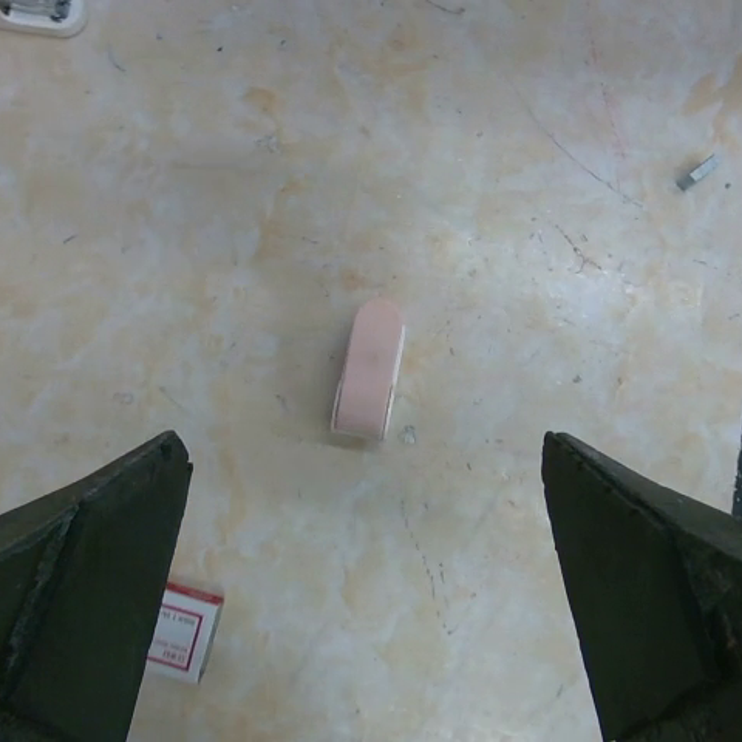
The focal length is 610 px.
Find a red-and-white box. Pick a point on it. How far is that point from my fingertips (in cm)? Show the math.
Where the fingertips would meet: pixel (365, 450), depth: about 14.9 cm
Red-and-white box: pixel (190, 611), depth: about 28.3 cm
Forward = object depth - fingertip depth = 28.3 - 14.9 = 13.4 cm
Right of the fingertips: about -8.2 cm
Down from the fingertips: about 9.4 cm
Distance = sqrt(forward^2 + right^2 + down^2) = sqrt(13.4^2 + (-8.2)^2 + 9.4^2) = 18.3 cm
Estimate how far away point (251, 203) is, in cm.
31.9
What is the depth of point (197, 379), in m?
0.309
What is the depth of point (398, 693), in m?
0.289
